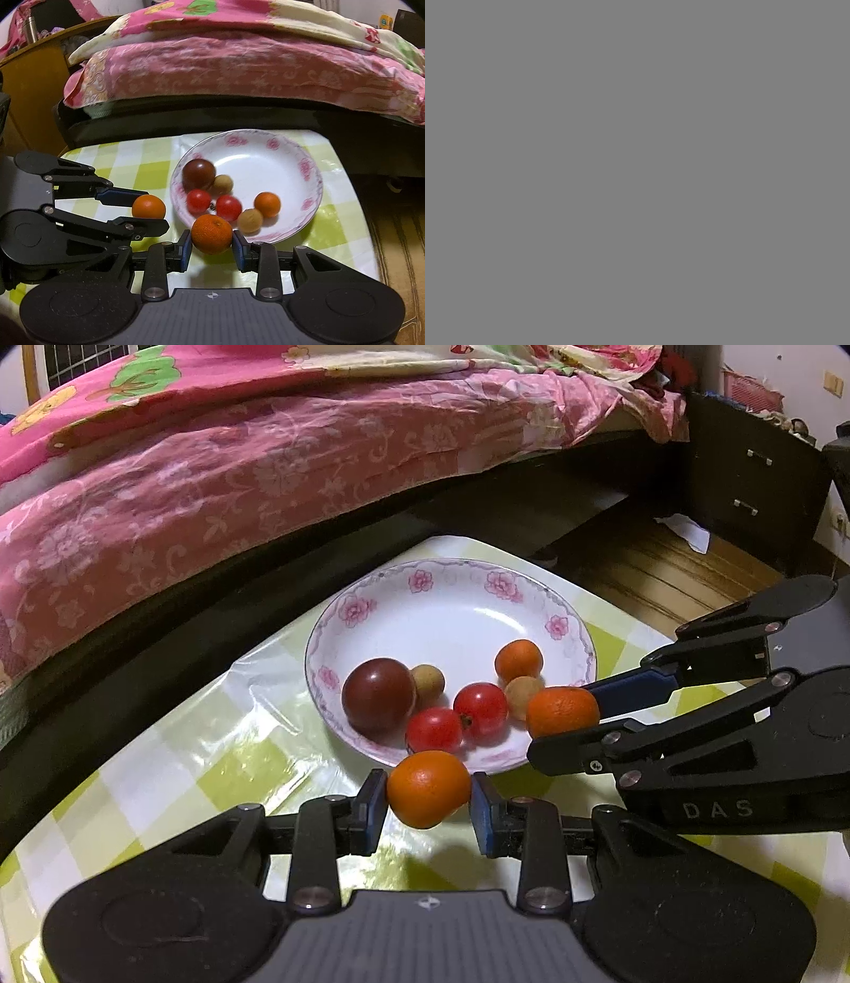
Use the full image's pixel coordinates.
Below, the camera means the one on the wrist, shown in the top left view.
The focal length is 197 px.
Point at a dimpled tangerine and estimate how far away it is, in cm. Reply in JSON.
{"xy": [211, 233], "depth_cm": 13.3}
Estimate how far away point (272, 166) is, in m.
0.264
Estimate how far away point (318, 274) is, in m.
0.059
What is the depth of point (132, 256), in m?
0.087
